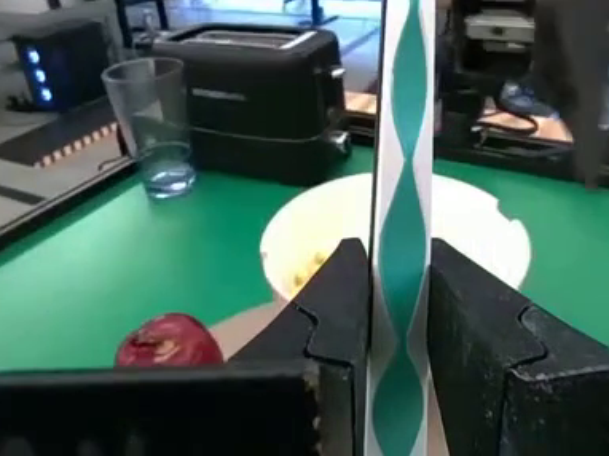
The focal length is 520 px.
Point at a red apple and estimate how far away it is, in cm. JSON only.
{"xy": [171, 342], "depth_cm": 30.3}
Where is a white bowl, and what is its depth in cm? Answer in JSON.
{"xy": [327, 216], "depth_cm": 42.9}
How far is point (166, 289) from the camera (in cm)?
46.8
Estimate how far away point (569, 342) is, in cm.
6.4
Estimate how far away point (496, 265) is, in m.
0.374
